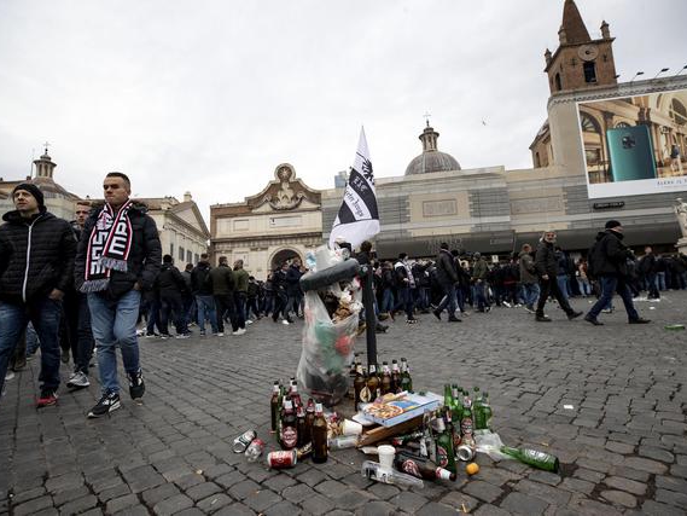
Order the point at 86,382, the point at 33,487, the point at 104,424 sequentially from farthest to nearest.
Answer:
the point at 86,382 > the point at 104,424 > the point at 33,487

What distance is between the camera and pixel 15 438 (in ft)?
9.59

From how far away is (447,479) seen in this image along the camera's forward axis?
2.12 meters

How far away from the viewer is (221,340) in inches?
342

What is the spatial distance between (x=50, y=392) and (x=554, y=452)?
4.69m

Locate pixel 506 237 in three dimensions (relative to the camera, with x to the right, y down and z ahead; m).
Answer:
(13.83, -1.75, 31.32)

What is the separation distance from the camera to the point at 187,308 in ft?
41.2

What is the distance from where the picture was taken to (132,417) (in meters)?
3.35

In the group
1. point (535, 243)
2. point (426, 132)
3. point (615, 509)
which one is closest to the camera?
point (615, 509)

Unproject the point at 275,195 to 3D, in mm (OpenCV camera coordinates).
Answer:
(-7370, -6819, 39407)

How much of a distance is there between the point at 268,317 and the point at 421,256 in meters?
18.2

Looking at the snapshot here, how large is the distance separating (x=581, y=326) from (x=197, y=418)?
7.51 metres

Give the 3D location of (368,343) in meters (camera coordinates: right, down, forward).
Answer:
(0.25, 0.87, 3.69)

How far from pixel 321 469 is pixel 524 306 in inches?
518

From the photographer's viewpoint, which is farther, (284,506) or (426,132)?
(426,132)

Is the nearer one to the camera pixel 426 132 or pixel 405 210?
pixel 405 210

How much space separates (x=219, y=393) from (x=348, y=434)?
203cm

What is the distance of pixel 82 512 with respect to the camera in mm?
1918

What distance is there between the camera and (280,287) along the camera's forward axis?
1377 centimetres

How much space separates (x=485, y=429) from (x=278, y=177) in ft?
128

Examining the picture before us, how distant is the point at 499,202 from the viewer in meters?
32.2

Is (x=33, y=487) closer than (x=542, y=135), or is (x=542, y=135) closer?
(x=33, y=487)

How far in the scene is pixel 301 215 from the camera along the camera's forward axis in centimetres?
3869
